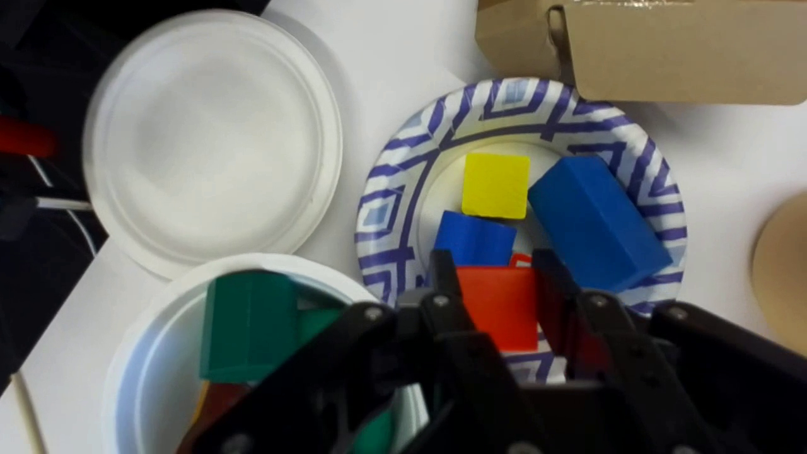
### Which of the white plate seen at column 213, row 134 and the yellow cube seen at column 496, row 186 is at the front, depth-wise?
yellow cube

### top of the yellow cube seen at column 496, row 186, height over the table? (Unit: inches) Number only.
1.3

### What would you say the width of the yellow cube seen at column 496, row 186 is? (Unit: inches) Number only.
1.2

